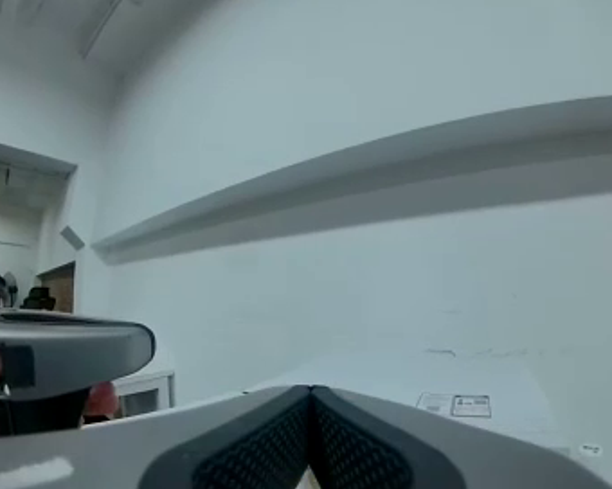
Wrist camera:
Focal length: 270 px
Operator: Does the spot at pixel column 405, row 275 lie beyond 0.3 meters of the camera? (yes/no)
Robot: Yes
